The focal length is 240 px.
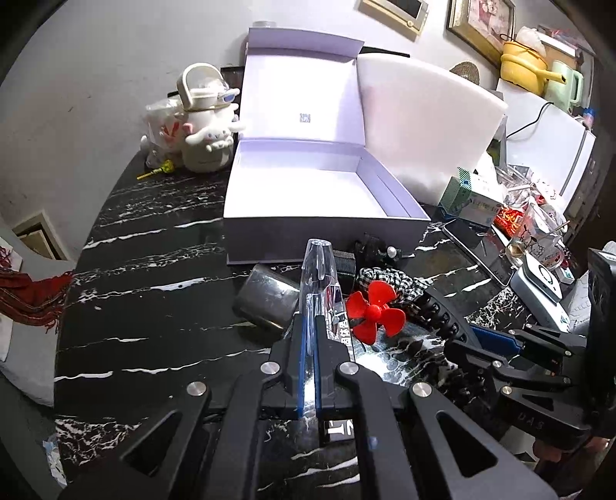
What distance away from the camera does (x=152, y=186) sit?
331 mm

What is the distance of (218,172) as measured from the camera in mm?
373

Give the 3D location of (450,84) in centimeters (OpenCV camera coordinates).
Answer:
(21.9, -27.0, 23.5)

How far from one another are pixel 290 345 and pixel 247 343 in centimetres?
10.1

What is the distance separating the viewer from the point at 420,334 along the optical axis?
20.5 cm

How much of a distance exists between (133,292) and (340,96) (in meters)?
0.449

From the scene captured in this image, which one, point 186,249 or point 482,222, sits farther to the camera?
point 482,222

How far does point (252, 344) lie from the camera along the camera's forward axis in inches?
7.12

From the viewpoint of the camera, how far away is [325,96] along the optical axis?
1.172 feet

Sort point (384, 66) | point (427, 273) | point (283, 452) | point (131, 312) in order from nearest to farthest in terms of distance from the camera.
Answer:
point (283, 452), point (131, 312), point (427, 273), point (384, 66)

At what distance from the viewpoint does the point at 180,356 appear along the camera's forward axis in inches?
6.35

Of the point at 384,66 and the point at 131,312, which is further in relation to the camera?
the point at 384,66

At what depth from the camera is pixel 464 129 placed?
10.97 inches

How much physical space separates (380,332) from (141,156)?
60.1cm

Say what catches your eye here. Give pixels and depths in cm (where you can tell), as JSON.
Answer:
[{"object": "clear plastic stand", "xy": [322, 277]}, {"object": "open white box", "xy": [323, 192], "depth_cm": 35.4}, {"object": "black marble table", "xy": [154, 308], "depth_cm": 18.6}]

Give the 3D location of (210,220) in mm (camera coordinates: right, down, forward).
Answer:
(-125, -52, 282)

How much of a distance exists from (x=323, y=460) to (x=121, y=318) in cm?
21.3

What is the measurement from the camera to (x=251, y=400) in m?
0.064
